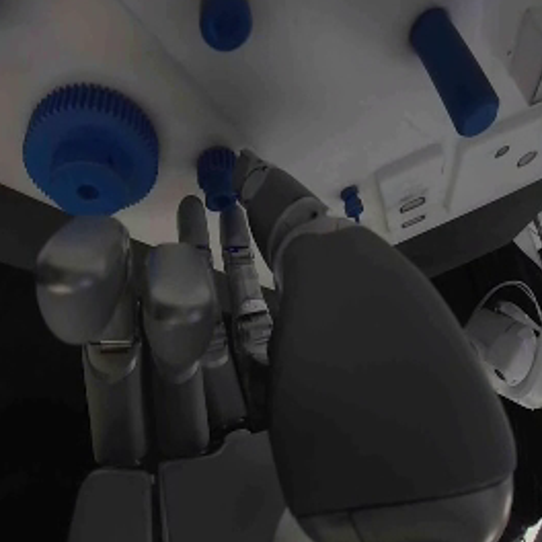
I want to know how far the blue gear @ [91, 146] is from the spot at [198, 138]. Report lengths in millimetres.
49 millimetres
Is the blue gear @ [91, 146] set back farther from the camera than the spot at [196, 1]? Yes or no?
yes
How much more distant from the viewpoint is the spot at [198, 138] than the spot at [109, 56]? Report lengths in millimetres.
46 millimetres
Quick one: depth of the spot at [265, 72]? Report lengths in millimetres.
89 millimetres
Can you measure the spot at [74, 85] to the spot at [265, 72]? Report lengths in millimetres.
72 millimetres
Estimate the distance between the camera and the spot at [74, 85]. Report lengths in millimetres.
81 millimetres
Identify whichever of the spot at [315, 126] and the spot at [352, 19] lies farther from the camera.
the spot at [315, 126]
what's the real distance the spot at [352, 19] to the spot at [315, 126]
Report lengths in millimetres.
46 millimetres
